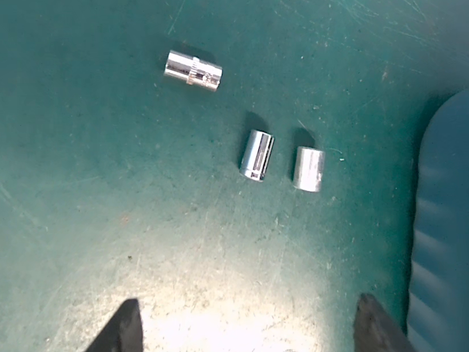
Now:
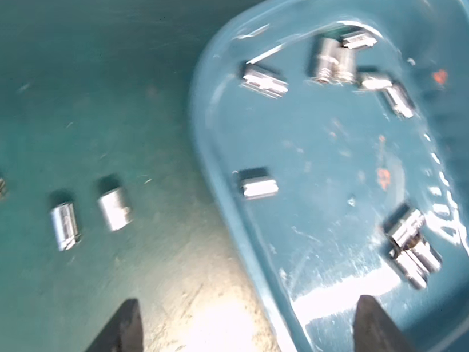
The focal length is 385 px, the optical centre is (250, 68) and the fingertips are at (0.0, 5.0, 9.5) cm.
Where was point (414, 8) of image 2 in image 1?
out of view
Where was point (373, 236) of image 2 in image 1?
out of view
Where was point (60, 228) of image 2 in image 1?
[254, 155]
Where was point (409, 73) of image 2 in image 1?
out of view
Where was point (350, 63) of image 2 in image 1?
out of view
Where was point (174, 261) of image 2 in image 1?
[325, 257]
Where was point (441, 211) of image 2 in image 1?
out of view
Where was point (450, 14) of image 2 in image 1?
out of view
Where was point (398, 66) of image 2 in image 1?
out of view
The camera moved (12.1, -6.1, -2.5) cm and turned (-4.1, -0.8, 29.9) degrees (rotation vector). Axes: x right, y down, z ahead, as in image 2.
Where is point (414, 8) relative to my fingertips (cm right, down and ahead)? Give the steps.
Same point in image 1: out of view, so can't triangulate
Estimated depth ~ 22.4 cm
Right of the camera ~ 9.6 cm
Down from the camera ~ -3.2 cm
From the fingertips = (right, down, depth) - fingertips = (9.6, -3.2, 22.4) - (0.0, 5.0, 9.5) = (9.6, -8.2, 12.9) cm
Would the fingertips close on that exact spot? no
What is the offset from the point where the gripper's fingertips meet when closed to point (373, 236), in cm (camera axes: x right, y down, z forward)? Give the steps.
Same point in image 1: out of view, so can't triangulate
Estimated depth ~ 24.7 cm
Right of the camera ~ 7.9 cm
Down from the camera ~ 10.1 cm
From the fingertips = (right, down, depth) - fingertips = (7.9, 10.1, 24.7) - (0.0, 5.0, 9.5) = (7.9, 5.1, 15.2) cm
Would the fingertips close on that exact spot? no
